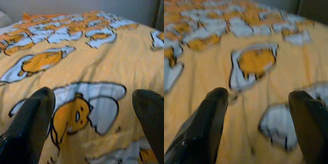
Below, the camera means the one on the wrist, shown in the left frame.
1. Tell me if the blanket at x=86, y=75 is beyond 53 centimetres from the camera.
No.
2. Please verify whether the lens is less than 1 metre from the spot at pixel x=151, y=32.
Yes.
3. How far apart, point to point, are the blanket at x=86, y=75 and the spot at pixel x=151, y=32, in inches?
14.1 inches.
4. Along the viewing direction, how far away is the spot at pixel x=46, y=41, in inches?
24.7 inches.
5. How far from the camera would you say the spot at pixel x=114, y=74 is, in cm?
36.9 centimetres.
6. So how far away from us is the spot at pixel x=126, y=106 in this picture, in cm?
35.4 centimetres.
